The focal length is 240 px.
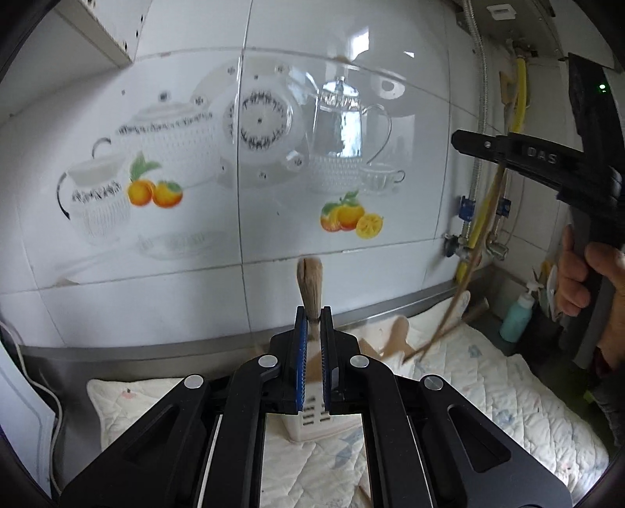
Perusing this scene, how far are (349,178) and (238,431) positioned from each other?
0.943 feet

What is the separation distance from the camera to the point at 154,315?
25.3 centimetres

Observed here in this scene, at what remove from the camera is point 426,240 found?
39.5 cm

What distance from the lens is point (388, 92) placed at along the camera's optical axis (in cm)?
26.0

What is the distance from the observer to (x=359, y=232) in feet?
1.078

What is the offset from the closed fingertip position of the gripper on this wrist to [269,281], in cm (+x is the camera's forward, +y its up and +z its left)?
(17.2, -0.2, 5.8)

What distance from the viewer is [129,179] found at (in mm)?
187

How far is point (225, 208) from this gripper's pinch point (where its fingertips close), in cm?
17.1

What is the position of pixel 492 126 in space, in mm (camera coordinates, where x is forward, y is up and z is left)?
(366, 277, -390)

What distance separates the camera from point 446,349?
0.427 meters

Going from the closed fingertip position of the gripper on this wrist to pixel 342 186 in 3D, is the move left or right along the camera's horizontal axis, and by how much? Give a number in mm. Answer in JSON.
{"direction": "right", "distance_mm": 34}

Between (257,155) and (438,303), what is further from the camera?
(438,303)

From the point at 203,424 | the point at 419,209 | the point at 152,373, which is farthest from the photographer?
the point at 419,209

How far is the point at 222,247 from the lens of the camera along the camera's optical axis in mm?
261

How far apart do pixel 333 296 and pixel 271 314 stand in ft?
0.314

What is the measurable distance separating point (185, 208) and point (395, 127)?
11.12 inches

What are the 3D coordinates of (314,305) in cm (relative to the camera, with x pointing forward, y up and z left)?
(12.5, -2.8, 0.0)

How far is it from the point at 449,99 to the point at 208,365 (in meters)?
0.562

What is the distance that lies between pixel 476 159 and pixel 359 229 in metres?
0.250

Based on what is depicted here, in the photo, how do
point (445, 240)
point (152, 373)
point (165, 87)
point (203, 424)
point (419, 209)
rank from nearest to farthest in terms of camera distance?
point (203, 424) → point (165, 87) → point (152, 373) → point (419, 209) → point (445, 240)

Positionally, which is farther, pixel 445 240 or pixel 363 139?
pixel 445 240

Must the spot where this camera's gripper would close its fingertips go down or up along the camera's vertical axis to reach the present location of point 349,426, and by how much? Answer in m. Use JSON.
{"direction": "down", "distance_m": 0.213}

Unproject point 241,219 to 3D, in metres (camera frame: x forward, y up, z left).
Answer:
(0.258, 0.037, 0.082)

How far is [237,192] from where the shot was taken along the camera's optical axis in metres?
0.244

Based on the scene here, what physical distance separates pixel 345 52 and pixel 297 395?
32.9 centimetres

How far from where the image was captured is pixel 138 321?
0.807 ft

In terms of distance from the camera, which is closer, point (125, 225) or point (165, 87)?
point (165, 87)
